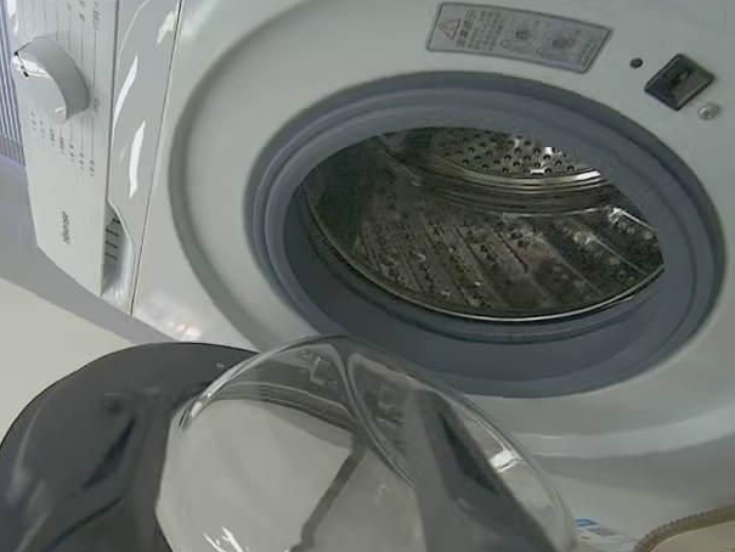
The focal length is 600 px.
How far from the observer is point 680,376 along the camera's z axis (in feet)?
1.580

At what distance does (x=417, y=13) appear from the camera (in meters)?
0.306

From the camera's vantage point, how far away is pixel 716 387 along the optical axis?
0.477 metres

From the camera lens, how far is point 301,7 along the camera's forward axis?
1.012 feet

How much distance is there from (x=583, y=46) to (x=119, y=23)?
0.812 ft

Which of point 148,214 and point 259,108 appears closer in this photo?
point 259,108

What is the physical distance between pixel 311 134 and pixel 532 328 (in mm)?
284

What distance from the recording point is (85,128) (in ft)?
1.380

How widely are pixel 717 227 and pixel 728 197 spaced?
0.026 m

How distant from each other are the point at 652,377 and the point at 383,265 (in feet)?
0.788

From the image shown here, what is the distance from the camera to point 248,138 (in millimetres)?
401

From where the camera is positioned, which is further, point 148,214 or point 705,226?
point 148,214

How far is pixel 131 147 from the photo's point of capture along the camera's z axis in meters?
0.420

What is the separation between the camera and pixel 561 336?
1.763 ft

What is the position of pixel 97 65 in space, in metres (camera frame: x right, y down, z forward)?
(-0.172, -0.136, 0.372)

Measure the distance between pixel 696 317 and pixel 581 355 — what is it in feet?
0.340

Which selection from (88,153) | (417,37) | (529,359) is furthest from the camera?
(529,359)

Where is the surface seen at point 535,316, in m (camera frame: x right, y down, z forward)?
(0.144, 0.037, 0.566)

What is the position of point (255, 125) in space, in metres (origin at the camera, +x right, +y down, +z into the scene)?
(-0.074, -0.097, 0.392)

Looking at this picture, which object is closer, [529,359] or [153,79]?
[153,79]

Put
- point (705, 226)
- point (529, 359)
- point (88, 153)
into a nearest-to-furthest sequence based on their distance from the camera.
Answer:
point (705, 226) → point (88, 153) → point (529, 359)

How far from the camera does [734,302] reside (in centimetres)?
40.9

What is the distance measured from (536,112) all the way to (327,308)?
0.895 ft
